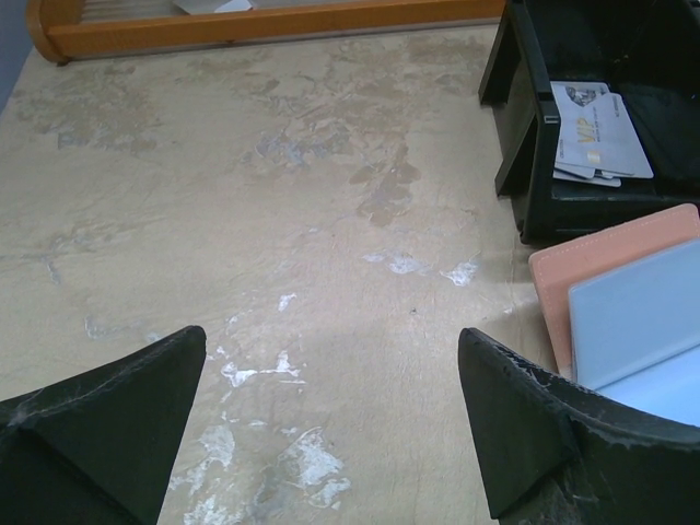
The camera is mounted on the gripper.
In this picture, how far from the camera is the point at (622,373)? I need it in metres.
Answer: It's roughly 0.214 m from the lens.
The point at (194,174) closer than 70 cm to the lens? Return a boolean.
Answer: True
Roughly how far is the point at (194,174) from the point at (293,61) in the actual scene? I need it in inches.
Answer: Just about 5.5 in.
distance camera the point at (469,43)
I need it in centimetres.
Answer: Looks like 37.1 cm.
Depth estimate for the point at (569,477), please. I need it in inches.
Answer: Approximately 2.9 in.
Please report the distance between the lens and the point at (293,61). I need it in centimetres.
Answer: Roughly 35.7 cm from the viewpoint.
